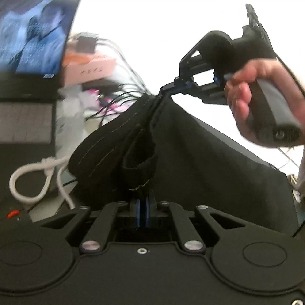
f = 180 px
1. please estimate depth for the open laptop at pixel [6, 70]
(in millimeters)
Roughly 230 millimeters from the viewpoint.
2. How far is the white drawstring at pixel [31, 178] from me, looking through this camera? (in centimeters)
Maybe 18.6 centimeters.
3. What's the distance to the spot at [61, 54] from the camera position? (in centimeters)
Roughly 28.8 centimeters.
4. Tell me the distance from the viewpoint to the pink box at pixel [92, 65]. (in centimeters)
Depth: 39.4 centimeters.
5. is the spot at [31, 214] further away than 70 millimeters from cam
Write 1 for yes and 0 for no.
1
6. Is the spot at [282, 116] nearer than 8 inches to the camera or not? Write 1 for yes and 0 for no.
1
